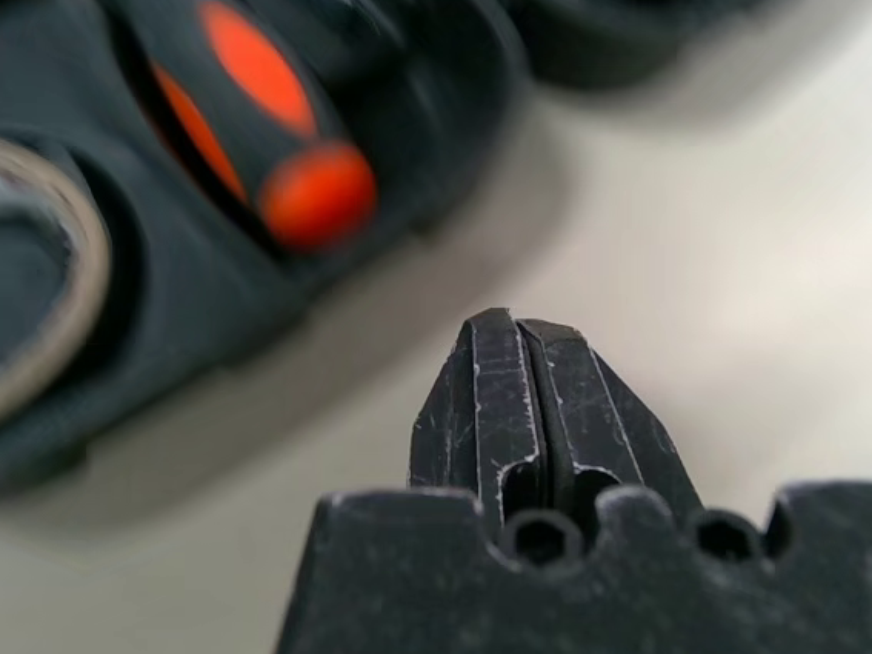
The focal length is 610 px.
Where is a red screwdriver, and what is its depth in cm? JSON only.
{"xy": [252, 111], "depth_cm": 11.3}
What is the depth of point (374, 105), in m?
0.13
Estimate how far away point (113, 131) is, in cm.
11.1
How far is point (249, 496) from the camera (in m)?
0.10
